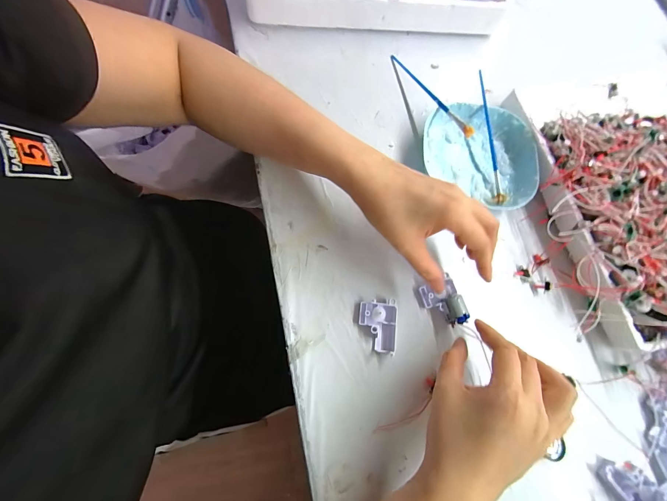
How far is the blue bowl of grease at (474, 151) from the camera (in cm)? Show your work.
Edge pixels: (423, 156), (538, 156)
Real size across the line of sight ≈ 13.3 cm
Apparent size = 538 - 423 = 115 px
Focal length ≈ 290 px
Depth = focal length × real size / apparent size = 290 × 13.3 / 115 = 33.5 cm
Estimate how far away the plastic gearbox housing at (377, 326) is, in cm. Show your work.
Edge pixels: (377, 299), (377, 353)
Real size across the line of sight ≈ 5.2 cm
Apparent size = 353 - 299 = 54 px
Depth = focal length × real size / apparent size = 290 × 5.2 / 54 = 27.9 cm
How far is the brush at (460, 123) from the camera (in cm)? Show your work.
Edge pixels: (392, 55), (471, 137)
Real size across the line of sight ≈ 13.6 cm
Apparent size = √((471 - 392)² + (137 - 55)²) = 114 px
Depth = focal length × real size / apparent size = 290 × 13.6 / 114 = 34.6 cm
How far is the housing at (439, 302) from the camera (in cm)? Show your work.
Edge pixels: (446, 273), (467, 322)
Real size across the line of sight ≈ 5.4 cm
Apparent size = √((467 - 446)² + (322 - 273)²) = 53 px
Depth = focal length × real size / apparent size = 290 × 5.4 / 53 = 29.5 cm
